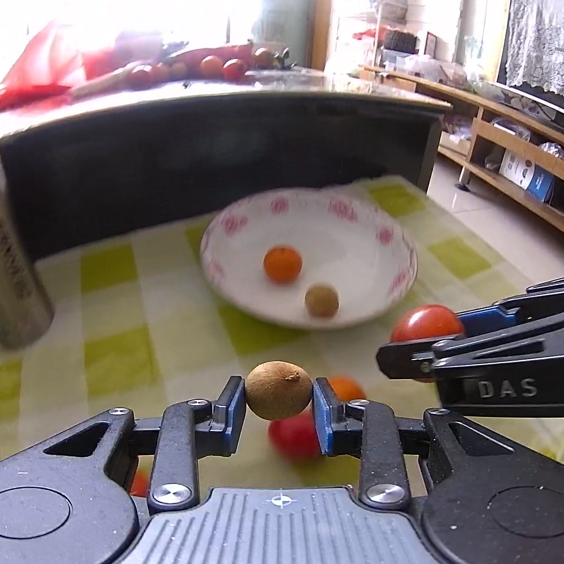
If you crop this photo a little at a time from the top edge, which of the orange fruit at <283, 262> or the red tomato at <294, 436> gets cut off first?
=> The orange fruit.
Is `depth(the small brown fruit at <277, 389>) - depth(the orange fruit at <283, 262>)` negative or positive?
=> Negative.
